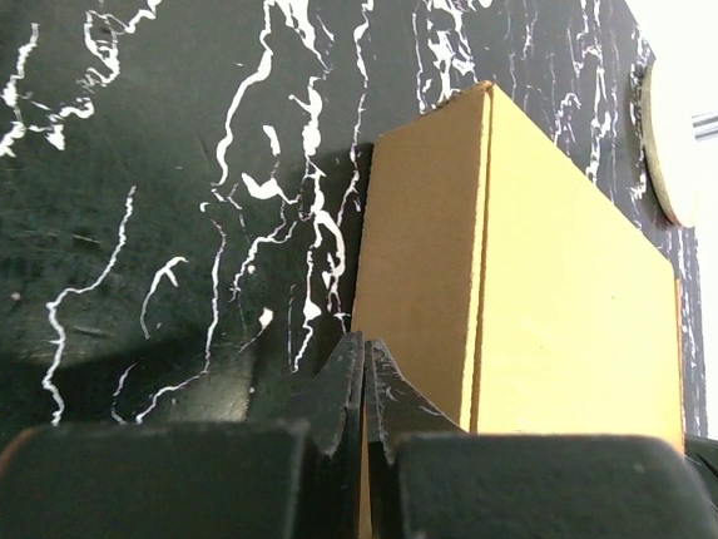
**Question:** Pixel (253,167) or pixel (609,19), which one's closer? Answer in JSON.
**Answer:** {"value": "pixel (253,167)"}

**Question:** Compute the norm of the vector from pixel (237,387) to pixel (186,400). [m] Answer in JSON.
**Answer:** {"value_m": 0.018}

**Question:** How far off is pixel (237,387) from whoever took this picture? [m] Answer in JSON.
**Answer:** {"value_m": 0.166}

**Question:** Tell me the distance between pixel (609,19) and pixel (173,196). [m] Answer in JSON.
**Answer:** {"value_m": 0.519}

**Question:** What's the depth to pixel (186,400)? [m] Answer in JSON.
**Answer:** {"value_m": 0.154}

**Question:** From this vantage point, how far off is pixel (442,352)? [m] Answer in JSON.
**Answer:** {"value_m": 0.148}

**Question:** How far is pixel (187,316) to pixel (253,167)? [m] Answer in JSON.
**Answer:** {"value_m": 0.060}

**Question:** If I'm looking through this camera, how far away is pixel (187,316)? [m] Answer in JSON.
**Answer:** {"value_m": 0.157}

